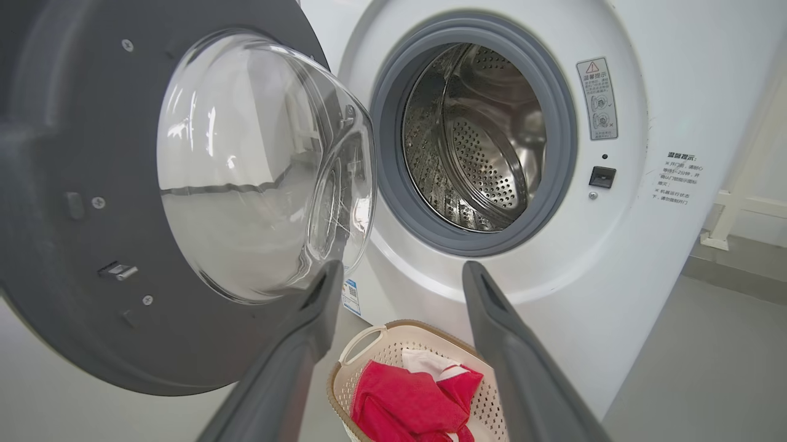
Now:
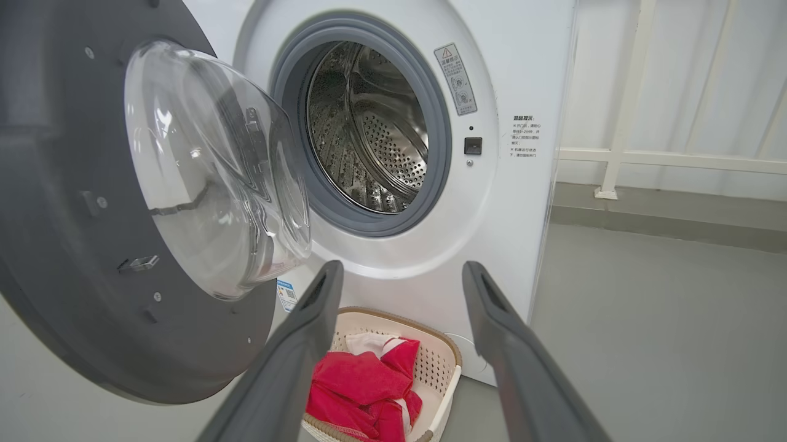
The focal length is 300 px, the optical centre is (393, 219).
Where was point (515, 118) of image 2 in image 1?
[670, 154]
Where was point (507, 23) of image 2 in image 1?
[686, 42]
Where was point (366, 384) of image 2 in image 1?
[424, 409]
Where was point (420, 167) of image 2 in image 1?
[507, 182]
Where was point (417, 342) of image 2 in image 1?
[480, 376]
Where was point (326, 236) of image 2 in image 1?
[397, 241]
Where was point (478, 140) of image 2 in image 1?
[611, 171]
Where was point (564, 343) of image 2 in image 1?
[646, 410]
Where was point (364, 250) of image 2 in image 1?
[435, 265]
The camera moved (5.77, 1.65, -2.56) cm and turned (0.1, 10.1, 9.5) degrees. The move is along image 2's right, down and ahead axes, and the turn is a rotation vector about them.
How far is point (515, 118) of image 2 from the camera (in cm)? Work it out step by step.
In image 1: (670, 154)
Lens distortion: too large to triangulate
Estimated depth ≈ 33.8 cm
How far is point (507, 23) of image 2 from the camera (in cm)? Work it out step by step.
In image 1: (686, 42)
Lens distortion: too large to triangulate
Estimated depth ≈ 30.2 cm
